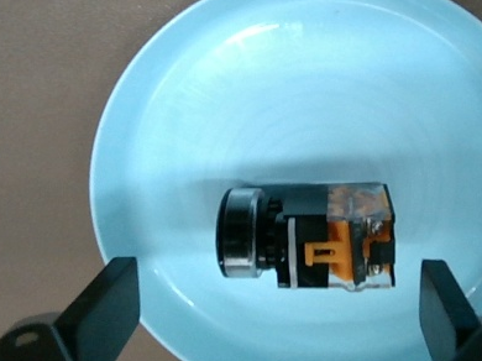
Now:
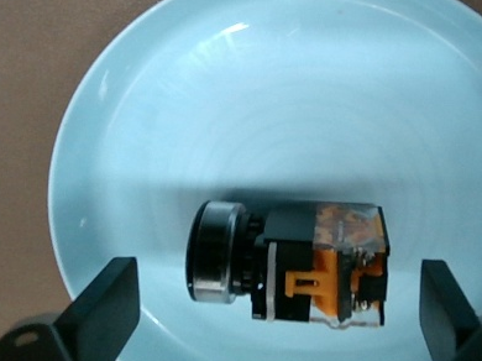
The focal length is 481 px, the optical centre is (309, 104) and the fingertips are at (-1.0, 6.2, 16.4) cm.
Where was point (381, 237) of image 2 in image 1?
[387, 208]
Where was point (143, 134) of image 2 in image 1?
[169, 133]
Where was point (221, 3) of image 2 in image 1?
[231, 12]
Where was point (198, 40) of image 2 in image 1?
[212, 46]
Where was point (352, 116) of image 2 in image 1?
[355, 104]
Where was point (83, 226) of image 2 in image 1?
[122, 219]
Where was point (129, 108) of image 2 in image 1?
[155, 111]
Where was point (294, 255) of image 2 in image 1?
[311, 228]
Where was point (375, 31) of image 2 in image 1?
[369, 27]
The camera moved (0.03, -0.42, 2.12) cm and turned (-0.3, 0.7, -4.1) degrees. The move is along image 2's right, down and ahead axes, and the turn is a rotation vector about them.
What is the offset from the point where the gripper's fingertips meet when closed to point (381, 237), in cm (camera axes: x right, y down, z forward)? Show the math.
Same point in image 1: (387, 208)
Lens distortion: small
With the camera's turn undone = (387, 208) rotated by (0.3, -0.7, 4.1) degrees = (373, 210)
Disparity in y = 210 - 237 = -27 px
Pixels from centre = 210 - 104 = 106 px
Depth = (focal length * move down - pixels from centre * move ahead) / disparity = (481 * (-0.42) - 106 * 2.12) / (-27) = (-202.02 - 224.72) / (-27) = -426.74 / (-27) = 15.8 cm
Right of the camera = (x - centre x) * depth / focal length = (381 - 309) * 15.8 / 481 = 2.4 cm
Down from the camera = (y - centre y) * depth / focal length = (237 - 104) * 15.8 / 481 = 4.4 cm
From the fingertips = (right, down, depth) - fingertips = (2.4, 4.4, 15.8) - (-1.0, 6.2, 16.4) = (3.4, -1.8, -0.6) cm
Between the fingers? maybe
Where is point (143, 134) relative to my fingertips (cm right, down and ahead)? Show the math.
Same point in image 1: (169, 133)
Lens distortion: small
With the camera's turn undone = (169, 133) rotated by (0.3, -0.7, 4.1) degrees = (161, 120)
Disparity in x = 161 - 143 = 18 px
Pixels from centre = 161 - 309 = -148 px
Depth = (focal length * move right - pixels from centre * move ahead) / disparity = (481 * 0.03 - (-148) * 2.12) / 18 = (14.43 - (-313.76)) / 18 = 328.19 / 18 = 18.2 cm
Right of the camera = (x - centre x) * depth / focal length = (143 - 309) * 18.2 / 481 = -6.3 cm
Down from the camera = (y - centre y) * depth / focal length = (134 - 104) * 18.2 / 481 = 1.1 cm
From the fingertips = (right, down, depth) - fingertips = (-6.3, 1.1, 18.2) - (-1.0, 6.2, 16.4) = (-5.3, -5.1, 1.8) cm
Between the fingers? no
